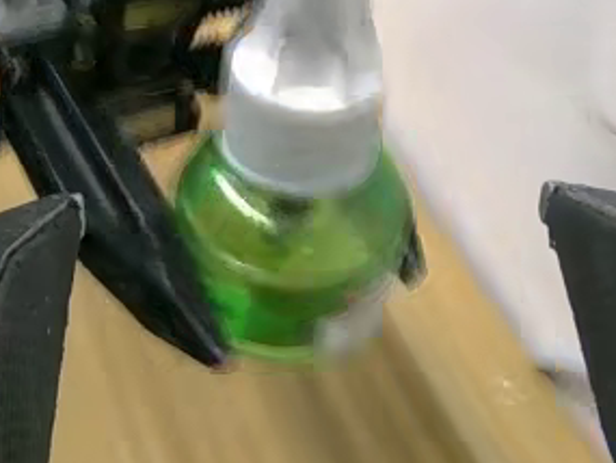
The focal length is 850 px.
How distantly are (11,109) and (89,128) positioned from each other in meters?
0.026

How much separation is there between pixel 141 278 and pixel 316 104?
0.052m

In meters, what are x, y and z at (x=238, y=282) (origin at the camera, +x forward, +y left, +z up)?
(0.167, 0.014, -0.010)

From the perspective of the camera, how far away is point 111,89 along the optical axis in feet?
0.685

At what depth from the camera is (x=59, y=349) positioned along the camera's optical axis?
98 millimetres

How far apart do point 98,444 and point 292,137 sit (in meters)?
0.253

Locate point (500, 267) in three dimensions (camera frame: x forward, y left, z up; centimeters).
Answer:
(43.3, -9.5, -1.7)

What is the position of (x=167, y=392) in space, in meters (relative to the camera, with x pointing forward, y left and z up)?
(0.383, 0.062, -0.070)

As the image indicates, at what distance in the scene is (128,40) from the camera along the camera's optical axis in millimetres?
200

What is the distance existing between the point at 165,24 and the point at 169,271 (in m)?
0.069

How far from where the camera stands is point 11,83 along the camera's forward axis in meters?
0.196

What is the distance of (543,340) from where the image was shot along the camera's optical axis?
0.417 meters

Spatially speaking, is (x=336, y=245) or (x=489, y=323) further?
(x=489, y=323)

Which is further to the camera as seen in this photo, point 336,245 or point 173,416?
point 173,416

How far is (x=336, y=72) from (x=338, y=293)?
0.152 feet

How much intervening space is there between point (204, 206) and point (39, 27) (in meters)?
0.062

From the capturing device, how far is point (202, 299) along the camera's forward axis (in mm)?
167

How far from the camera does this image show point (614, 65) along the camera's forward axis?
264 millimetres

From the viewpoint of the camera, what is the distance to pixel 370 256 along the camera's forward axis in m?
0.169

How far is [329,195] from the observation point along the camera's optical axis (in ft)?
0.528
